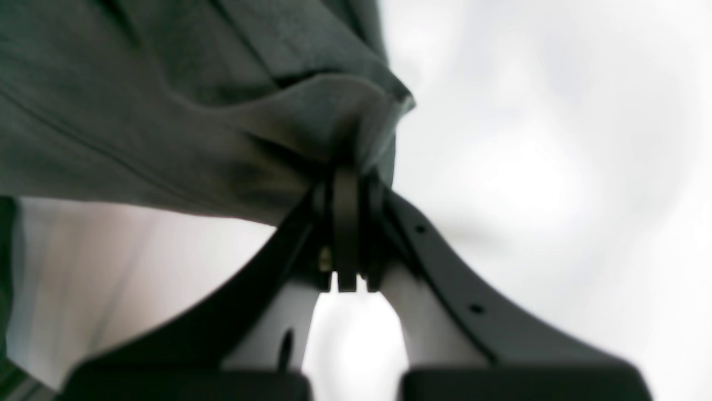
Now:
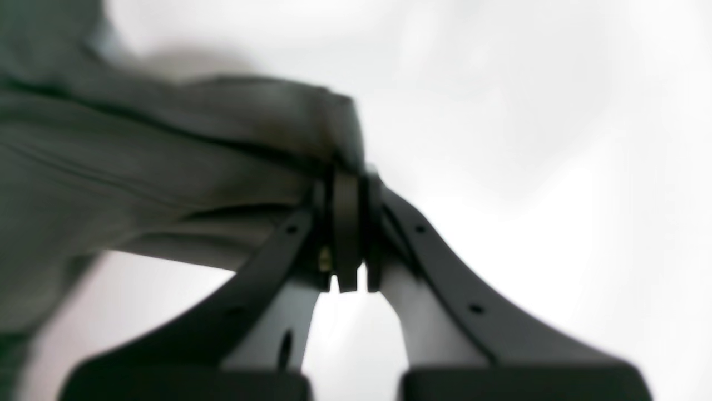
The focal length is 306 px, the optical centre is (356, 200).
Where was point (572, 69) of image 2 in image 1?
out of view
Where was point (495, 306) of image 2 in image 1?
on the gripper
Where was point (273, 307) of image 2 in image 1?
on the gripper
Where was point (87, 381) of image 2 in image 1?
on the gripper
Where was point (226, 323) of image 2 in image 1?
on the gripper
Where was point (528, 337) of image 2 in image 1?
on the gripper
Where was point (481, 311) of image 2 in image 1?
on the gripper
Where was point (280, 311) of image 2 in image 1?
on the gripper
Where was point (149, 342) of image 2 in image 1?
on the gripper
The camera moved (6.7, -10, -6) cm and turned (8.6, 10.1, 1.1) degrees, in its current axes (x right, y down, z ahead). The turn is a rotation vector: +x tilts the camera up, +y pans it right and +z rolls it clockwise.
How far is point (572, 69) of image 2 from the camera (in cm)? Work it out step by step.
Same point in image 1: out of view, so can't triangulate
Depth ≈ 19.9 cm
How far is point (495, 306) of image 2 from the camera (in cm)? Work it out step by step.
Same point in image 1: it moves with the camera, so can't triangulate
Depth ≈ 5.8 cm
